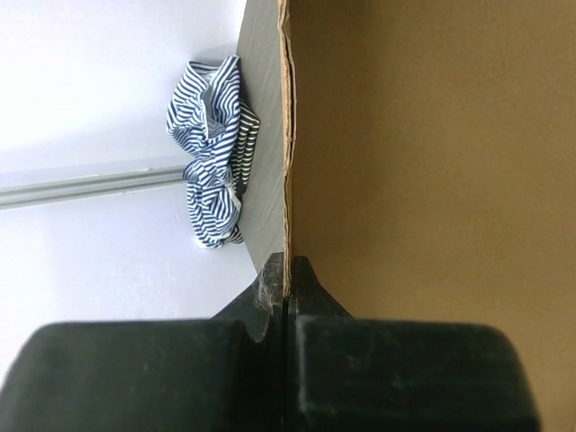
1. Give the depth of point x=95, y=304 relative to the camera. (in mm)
633 millimetres
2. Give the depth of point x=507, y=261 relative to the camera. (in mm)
172 millimetres
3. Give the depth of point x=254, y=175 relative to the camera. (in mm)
608 millimetres
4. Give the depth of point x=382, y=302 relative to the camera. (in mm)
167 millimetres
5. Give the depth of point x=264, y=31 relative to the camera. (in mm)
485 millimetres
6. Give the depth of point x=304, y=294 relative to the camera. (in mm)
98 millimetres
